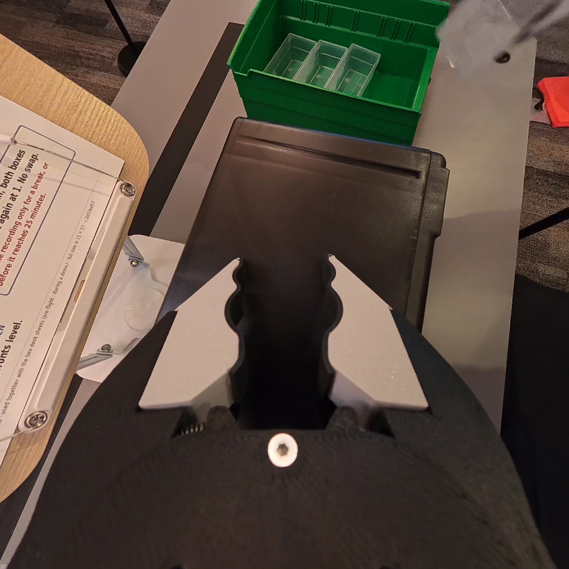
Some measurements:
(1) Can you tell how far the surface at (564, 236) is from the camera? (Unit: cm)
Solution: Close to 108.7 cm.
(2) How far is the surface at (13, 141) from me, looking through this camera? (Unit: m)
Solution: Approximately 0.176 m.
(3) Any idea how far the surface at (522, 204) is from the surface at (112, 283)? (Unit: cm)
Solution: About 163.0 cm.
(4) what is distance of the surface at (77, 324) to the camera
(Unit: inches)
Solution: Its depth is about 7.3 in.
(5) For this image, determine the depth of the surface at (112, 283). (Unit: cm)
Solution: Estimated at 37.1 cm.
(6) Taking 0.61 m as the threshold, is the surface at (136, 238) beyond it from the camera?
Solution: no
